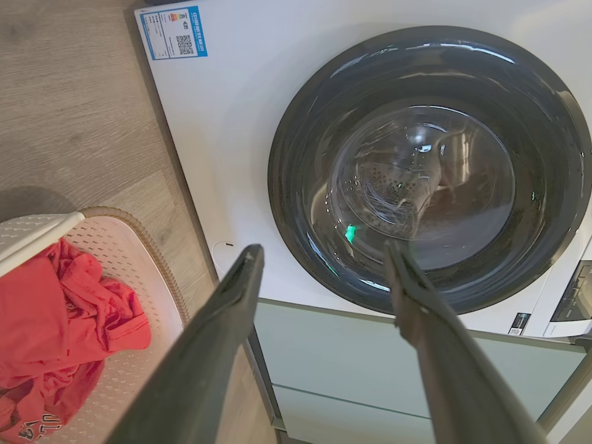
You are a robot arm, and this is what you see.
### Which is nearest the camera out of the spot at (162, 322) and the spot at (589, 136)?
The spot at (589, 136).

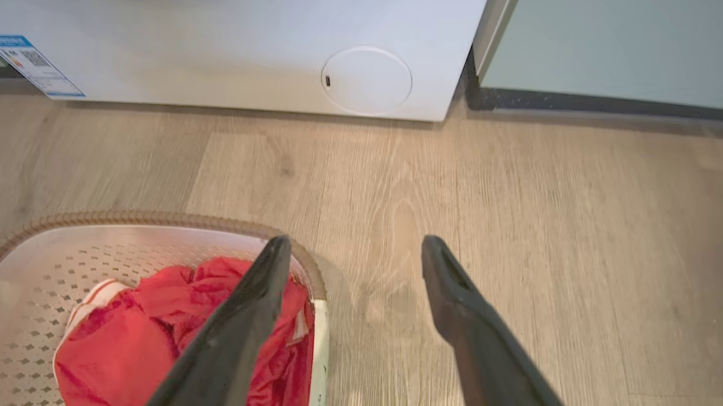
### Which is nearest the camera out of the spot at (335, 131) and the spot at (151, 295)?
The spot at (151, 295).

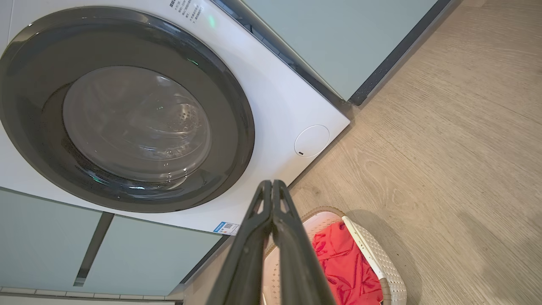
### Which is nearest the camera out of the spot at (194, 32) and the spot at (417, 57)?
The spot at (194, 32).

